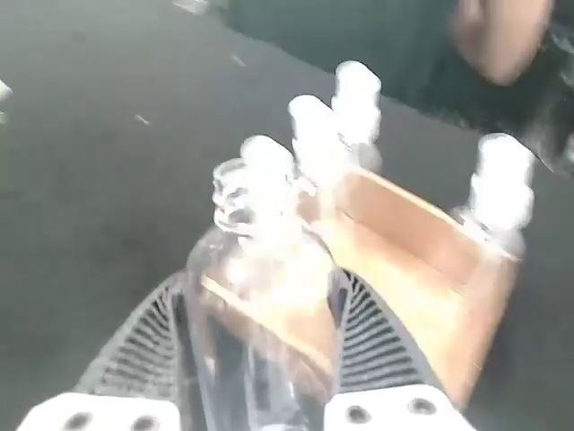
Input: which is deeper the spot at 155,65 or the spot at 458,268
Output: spot at 155,65
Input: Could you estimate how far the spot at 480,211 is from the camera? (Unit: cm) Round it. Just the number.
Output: 23
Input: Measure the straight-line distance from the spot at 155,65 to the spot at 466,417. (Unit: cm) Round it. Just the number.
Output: 44
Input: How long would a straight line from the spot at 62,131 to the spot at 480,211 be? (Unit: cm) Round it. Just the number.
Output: 36
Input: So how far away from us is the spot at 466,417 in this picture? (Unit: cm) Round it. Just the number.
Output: 25
